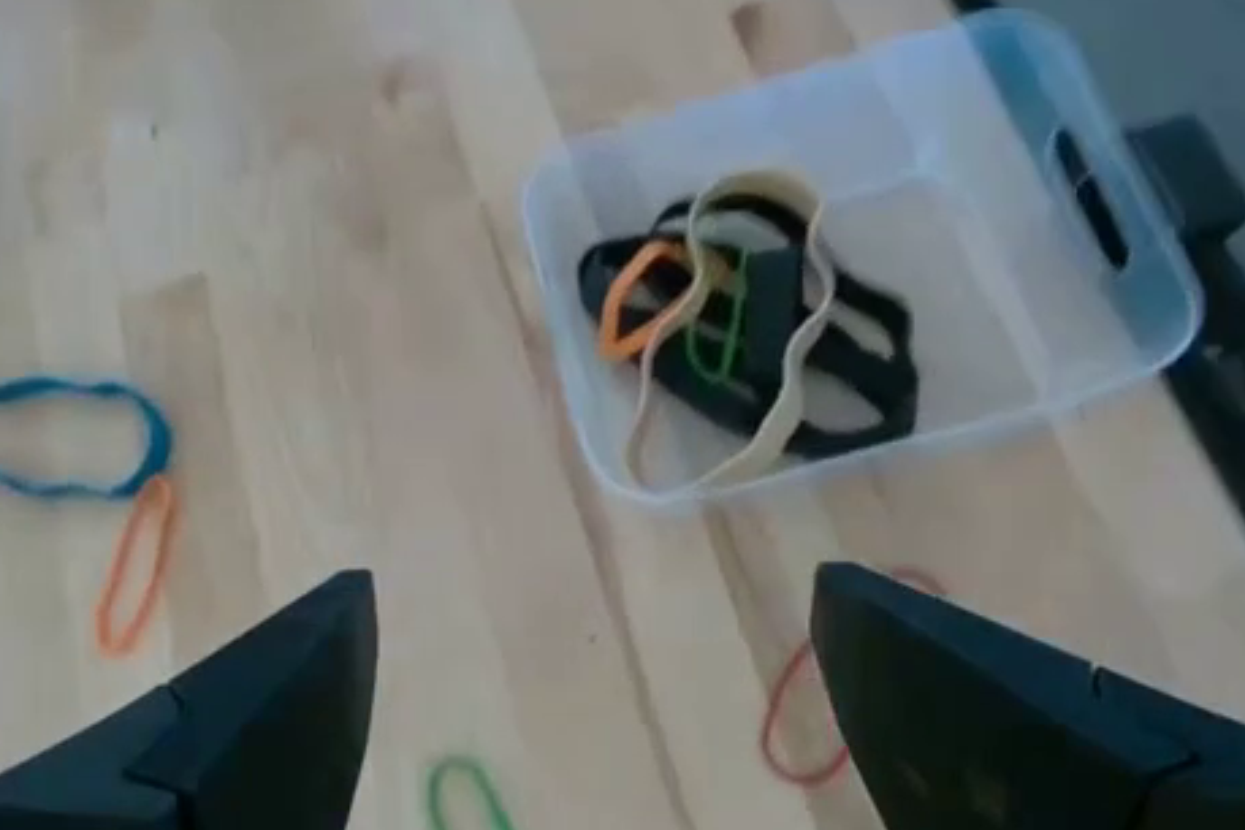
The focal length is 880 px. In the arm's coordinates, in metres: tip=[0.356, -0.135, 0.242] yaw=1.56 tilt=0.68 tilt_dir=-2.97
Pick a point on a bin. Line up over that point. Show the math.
Bin: pixel (937, 283)
Where the gripper would land: (634, 683)
Error right in the picture ~ 0.135 m
Error up in the picture ~ 0.160 m
Picture right, in the arm's axes = (cos(yaw), sin(yaw)) = (cos(1.56), sin(1.56)) = (0.011, 1.000)
Picture up, in the arm's axes = (-sin(yaw), cos(yaw)) = (-1.000, 0.011)
Move = error right * picture right + error up * picture up = 0.135 * (0.011, 1.000) + 0.160 * (-1.000, 0.011) = (-0.159, 0.137) m
Goal = tip + move = (0.356, -0.135) + (-0.159, 0.137) = (0.197, 0.002) m
Distance to move = sqrt((-0.159)**2 + 0.137**2) = 0.210 m
Lined up before the move (within 0.02 m)? 0.210 >= 0.02, so no
